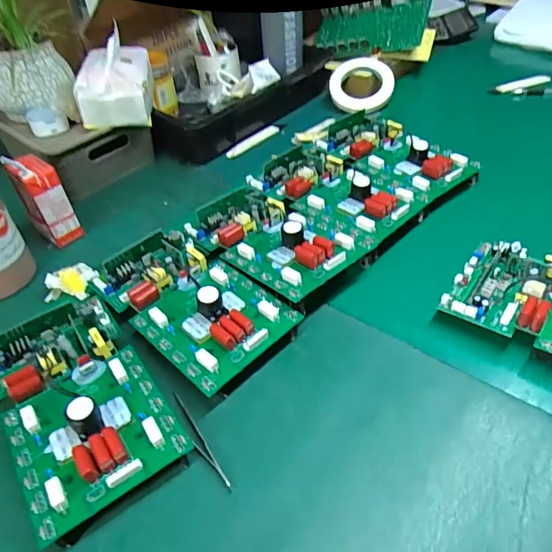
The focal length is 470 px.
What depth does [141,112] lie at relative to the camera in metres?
0.67

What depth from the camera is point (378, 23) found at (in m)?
0.92

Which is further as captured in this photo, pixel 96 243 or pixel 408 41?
pixel 408 41

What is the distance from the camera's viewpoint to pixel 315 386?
0.44 meters

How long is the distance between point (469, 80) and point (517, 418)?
90.6 centimetres

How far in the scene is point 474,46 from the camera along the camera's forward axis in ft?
3.44

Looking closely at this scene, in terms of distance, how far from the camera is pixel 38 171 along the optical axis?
0.58 m

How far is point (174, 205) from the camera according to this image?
697mm

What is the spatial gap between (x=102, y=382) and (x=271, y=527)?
0.652 feet

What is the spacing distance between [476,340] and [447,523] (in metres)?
0.19

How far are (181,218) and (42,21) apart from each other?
1.175 ft

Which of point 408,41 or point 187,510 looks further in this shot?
point 408,41

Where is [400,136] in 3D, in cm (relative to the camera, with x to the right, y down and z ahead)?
(18.6, -21.0, 70.3)

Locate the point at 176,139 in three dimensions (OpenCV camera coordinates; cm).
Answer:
(-15.7, -21.6, 74.2)

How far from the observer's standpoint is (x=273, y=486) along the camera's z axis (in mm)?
382

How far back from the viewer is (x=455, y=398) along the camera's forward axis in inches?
16.99

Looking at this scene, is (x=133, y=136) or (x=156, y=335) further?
(x=133, y=136)

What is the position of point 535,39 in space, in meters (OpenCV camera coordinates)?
(0.537, -0.490, 0.971)

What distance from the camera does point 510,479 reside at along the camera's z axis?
37.7 centimetres

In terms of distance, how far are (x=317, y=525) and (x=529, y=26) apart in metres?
1.08

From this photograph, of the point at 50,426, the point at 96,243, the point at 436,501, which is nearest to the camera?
the point at 436,501

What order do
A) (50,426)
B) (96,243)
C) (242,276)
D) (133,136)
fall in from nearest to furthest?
1. (50,426)
2. (242,276)
3. (96,243)
4. (133,136)

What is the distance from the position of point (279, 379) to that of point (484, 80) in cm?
94.7
